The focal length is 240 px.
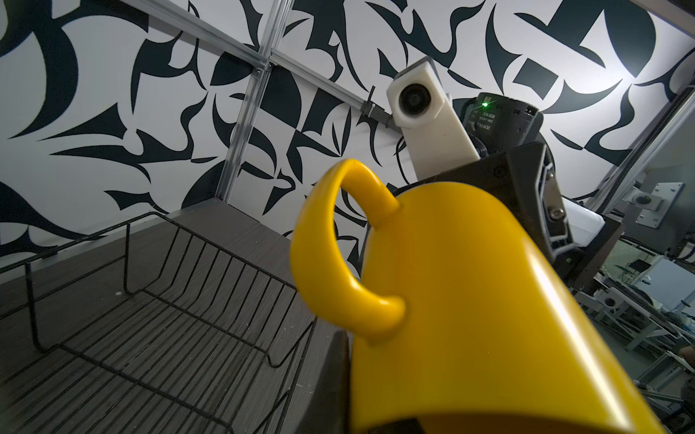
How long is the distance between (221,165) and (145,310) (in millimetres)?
490

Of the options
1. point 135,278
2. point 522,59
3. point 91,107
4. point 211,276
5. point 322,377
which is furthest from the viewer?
point 522,59

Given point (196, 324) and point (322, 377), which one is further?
point (196, 324)

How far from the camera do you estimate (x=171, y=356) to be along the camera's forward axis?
1.189 feet

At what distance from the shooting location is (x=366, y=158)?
29.49 inches

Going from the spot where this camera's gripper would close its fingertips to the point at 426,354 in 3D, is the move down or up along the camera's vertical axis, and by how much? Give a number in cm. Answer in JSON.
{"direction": "up", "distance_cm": 1.9}

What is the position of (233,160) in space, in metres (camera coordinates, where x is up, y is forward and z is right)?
(0.150, 0.794, -0.397)

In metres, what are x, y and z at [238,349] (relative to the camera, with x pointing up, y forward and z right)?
(-0.230, 0.423, -0.203)

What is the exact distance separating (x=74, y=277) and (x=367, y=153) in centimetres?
66.3

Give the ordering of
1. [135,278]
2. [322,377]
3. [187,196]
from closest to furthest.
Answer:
[322,377] → [135,278] → [187,196]

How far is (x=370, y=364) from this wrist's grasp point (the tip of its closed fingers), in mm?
34

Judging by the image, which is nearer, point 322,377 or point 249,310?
point 322,377

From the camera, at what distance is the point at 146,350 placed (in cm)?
35.4

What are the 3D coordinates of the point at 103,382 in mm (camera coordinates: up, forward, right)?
(-204, 303, -314)

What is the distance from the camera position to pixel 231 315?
472 millimetres

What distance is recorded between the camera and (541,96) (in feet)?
2.075

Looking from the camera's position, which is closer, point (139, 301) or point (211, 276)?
point (139, 301)

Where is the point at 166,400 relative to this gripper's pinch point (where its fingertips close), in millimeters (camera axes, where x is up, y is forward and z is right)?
(-185, 221, -246)

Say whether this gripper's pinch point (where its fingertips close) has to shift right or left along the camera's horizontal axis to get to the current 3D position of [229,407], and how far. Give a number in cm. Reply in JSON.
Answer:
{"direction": "left", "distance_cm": 17.8}

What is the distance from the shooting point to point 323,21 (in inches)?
25.99

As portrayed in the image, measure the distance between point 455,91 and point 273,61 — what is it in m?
0.516

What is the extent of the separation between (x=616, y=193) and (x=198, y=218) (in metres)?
1.119

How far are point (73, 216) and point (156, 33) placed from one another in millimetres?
339

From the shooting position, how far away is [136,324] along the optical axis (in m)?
0.376

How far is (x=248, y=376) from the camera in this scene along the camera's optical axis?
0.392 m

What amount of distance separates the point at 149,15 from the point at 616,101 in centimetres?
102.9

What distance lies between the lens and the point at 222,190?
82.5 centimetres
